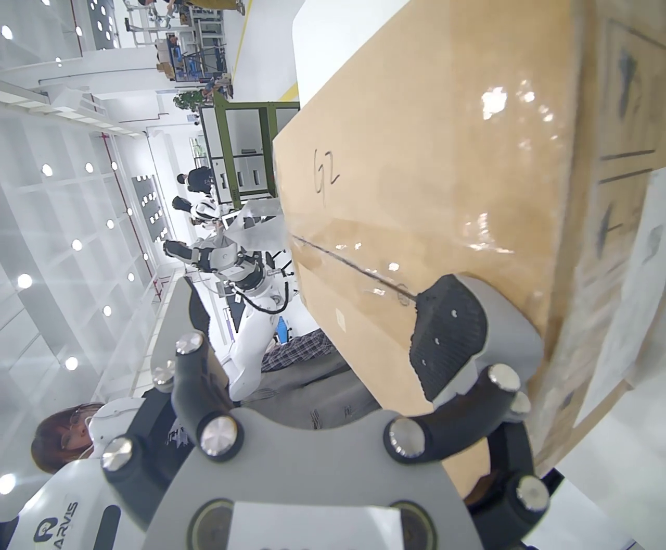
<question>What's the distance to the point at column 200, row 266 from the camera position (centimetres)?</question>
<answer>About 41 centimetres</answer>
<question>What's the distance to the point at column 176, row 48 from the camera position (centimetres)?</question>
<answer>About 480 centimetres</answer>
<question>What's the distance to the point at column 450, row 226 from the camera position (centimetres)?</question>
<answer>About 11 centimetres</answer>
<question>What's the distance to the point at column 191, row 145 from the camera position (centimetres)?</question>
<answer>About 612 centimetres</answer>
